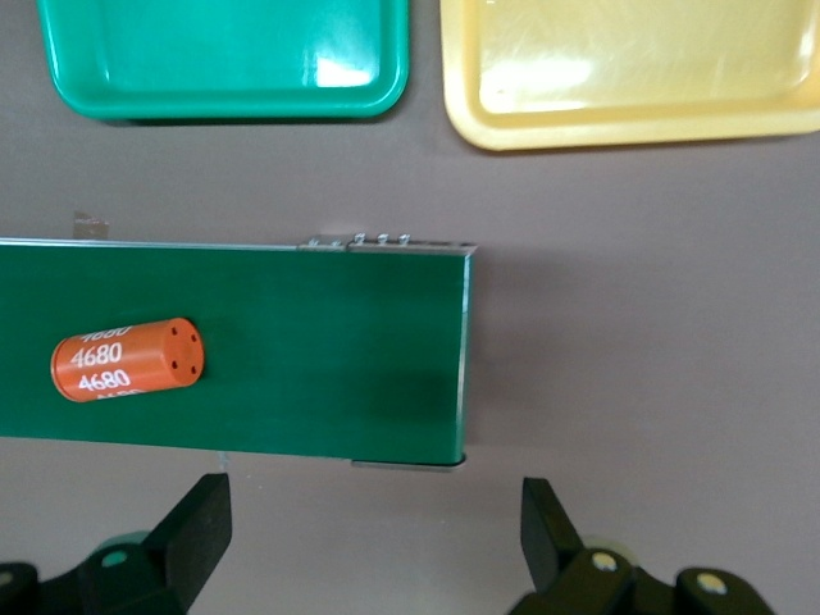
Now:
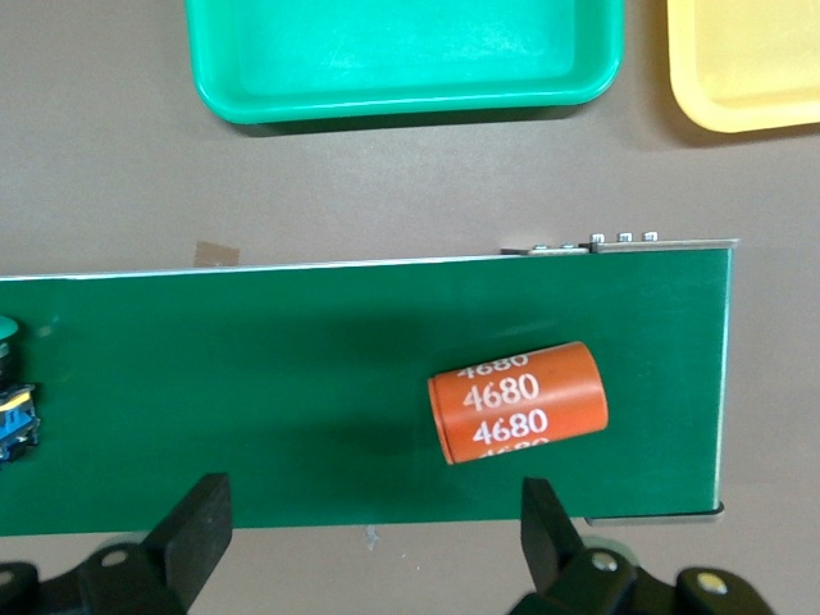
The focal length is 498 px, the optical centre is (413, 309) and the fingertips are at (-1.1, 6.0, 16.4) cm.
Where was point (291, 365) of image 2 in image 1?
[120, 324]
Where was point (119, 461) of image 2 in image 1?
out of view
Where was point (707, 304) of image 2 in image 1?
[449, 298]
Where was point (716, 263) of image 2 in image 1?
[455, 266]
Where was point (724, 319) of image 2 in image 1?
[462, 311]
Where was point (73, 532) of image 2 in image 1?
out of view
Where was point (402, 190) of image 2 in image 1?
[240, 180]
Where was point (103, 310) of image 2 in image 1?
out of view
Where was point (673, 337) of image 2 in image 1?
[421, 323]
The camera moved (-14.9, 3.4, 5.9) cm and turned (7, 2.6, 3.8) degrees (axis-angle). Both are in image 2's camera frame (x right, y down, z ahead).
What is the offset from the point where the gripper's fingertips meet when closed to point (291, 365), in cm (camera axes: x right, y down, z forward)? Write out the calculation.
In image 1: (120, 324)
Lens distortion: small
Corrected for the turn = (120, 324) rotated by (-7, -2.6, -3.8) degrees = (88, 408)
Shift in x = 88 − 291 = -203 px
Pixels from centre = 88 − 413 = -325 px
Depth = (focal length × move right − pixels from centre × move ahead) / shift = (498 × (-14.9) − (-325) × 5.9) / (-203) = (-7420.2 − (-1917.5)) / (-203) = -5502.7 / (-203) = 27.1 cm
Right of the camera = (x − centre x) × depth / focal length = (291 − 413) × 27.1 / 498 = -6.6 cm
Down from the camera = (y − centre y) × depth / focal length = (365 − 309) × 27.1 / 498 = 3.0 cm
From the fingertips = (right, down, depth) − fingertips = (-6.6, 3.0, 27.1) − (-1.1, 6.0, 16.4) = (-5.5, -3.0, 10.7) cm
If I closed now, would that point be between the fingertips? no
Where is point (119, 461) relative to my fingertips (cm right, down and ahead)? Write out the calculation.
In image 1: out of view, so can't triangulate
Depth ≈ 27.9 cm
Right of the camera ≈ -16.7 cm
Down from the camera ≈ 8.7 cm
From the fingertips = (right, down, depth) − fingertips = (-16.7, 8.7, 27.9) − (-1.1, 6.0, 16.4) = (-15.6, 2.7, 11.5) cm
If I closed now, would that point be between the fingertips? no
